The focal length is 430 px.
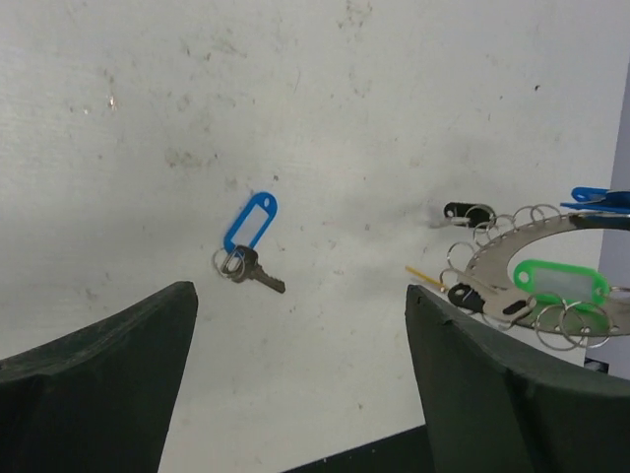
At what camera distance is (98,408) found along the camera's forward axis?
0.08 metres

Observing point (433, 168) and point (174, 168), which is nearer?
point (174, 168)

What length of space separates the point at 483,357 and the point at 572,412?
3.0 cm

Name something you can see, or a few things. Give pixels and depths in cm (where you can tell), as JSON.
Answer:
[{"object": "blue-tagged key", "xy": [238, 262], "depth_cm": 28.1}, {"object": "keyring", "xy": [491, 261]}]

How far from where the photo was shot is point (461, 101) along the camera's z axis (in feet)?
1.31

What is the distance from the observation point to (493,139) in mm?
436

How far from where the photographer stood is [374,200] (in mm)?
348

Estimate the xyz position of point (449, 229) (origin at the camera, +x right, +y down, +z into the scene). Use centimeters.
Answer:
(12.9, -0.7, 40.9)

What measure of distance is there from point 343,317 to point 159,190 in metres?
0.17

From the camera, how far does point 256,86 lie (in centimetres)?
27.6

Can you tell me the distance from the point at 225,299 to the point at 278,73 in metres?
0.15

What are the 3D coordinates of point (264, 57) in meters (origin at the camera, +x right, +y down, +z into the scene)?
(-0.033, -0.116, 0.277)

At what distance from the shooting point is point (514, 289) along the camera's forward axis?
234mm

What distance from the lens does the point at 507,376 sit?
70 millimetres

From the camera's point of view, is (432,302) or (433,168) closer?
(432,302)

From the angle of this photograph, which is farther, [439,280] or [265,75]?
[439,280]

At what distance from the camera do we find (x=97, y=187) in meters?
0.23

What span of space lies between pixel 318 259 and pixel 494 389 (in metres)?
0.25
